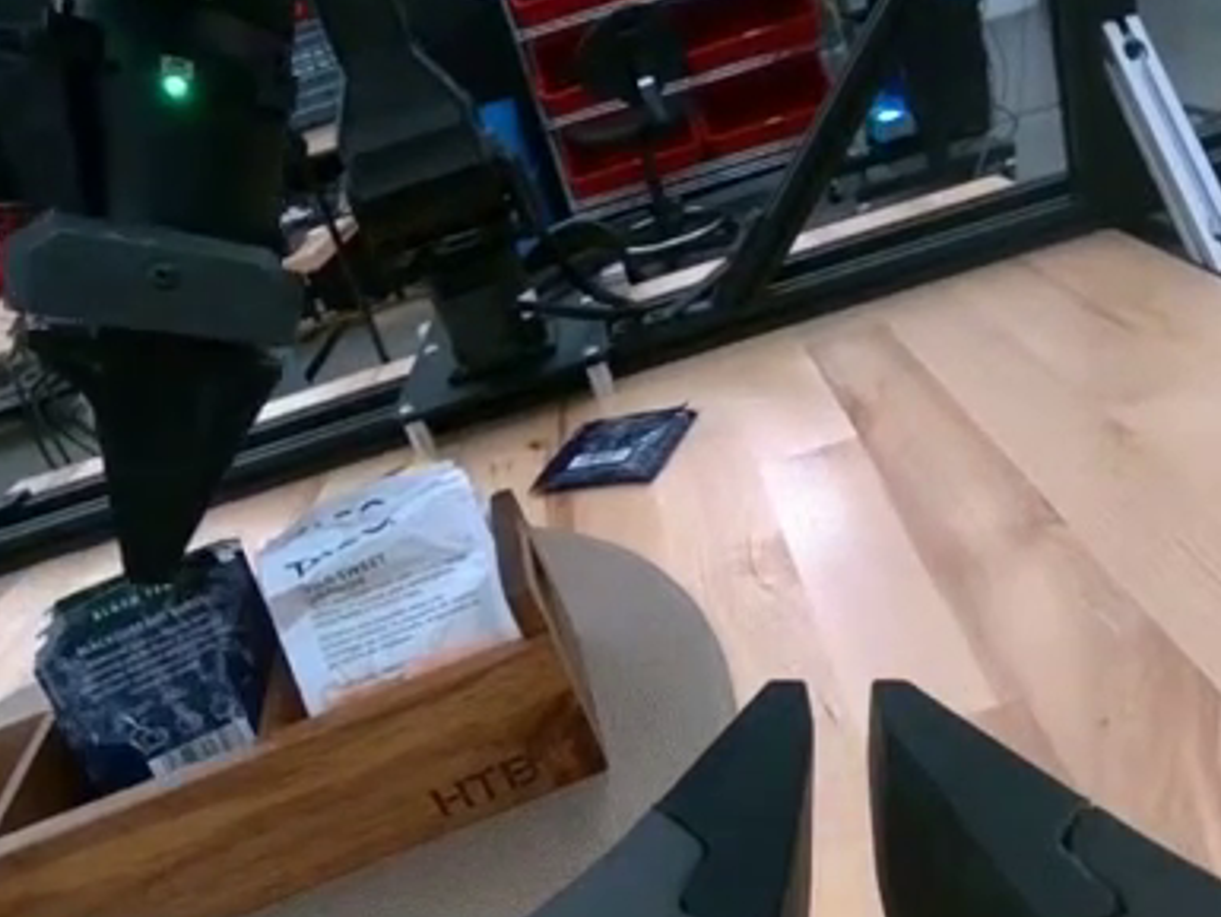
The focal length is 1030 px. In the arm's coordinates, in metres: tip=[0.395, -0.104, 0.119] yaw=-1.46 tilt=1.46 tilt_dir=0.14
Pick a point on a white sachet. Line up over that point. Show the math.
White sachet: pixel (385, 579)
Going straight down, the gripper lands: below the picture
Error right in the picture ~ -0.128 m
Error up in the picture ~ 0.169 m
Picture right, in the arm's axes = (cos(yaw), sin(yaw)) = (cos(-1.46), sin(-1.46)) = (0.111, -0.994)
Picture up, in the arm's axes = (-sin(yaw), cos(yaw)) = (0.994, 0.111)
Move = error right * picture right + error up * picture up = -0.128 * (0.111, -0.994) + 0.169 * (0.994, 0.111) = (0.154, 0.146) m
Target = tip + move = (0.395, -0.104) + (0.154, 0.146) = (0.549, 0.042) m
Length of the move = sqrt(0.154**2 + 0.146**2) = 0.212 m
Lined up to begin with (within 0.02 m)? 0.212 >= 0.02, so no
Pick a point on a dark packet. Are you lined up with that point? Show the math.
Dark packet: pixel (153, 667)
Going straight down, the gripper lands: below the picture
Error right in the picture ~ -0.209 m
Error up in the picture ~ 0.171 m
Picture right, in the arm's axes = (cos(yaw), sin(yaw)) = (cos(-1.46), sin(-1.46)) = (0.111, -0.994)
Picture up, in the arm's axes = (-sin(yaw), cos(yaw)) = (0.994, 0.111)
Move = error right * picture right + error up * picture up = -0.209 * (0.111, -0.994) + 0.171 * (0.994, 0.111) = (0.147, 0.227) m
Target = tip + move = (0.395, -0.104) + (0.147, 0.227) = (0.542, 0.123) m
Length of the move = sqrt(0.147**2 + 0.227**2) = 0.270 m
Lined up (within 0.02 m)? 0.270 >= 0.02, so no
